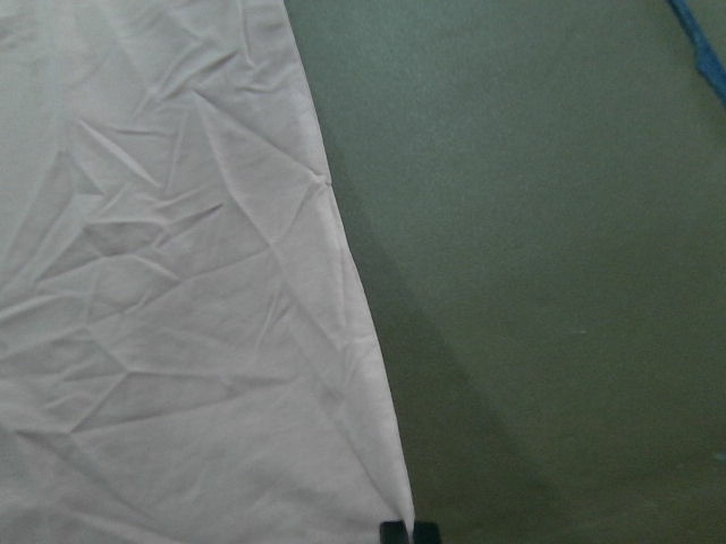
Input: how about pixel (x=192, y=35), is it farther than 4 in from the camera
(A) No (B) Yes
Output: B
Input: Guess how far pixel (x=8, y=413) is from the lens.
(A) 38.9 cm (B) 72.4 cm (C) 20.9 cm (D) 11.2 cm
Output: C
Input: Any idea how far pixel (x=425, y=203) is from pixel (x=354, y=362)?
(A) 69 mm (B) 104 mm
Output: A
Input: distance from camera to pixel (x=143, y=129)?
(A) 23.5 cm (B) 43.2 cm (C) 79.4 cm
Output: A
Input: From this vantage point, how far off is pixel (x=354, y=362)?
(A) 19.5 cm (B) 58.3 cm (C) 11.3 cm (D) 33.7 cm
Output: A
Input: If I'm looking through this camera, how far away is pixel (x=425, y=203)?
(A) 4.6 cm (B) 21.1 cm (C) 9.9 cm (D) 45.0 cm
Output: B
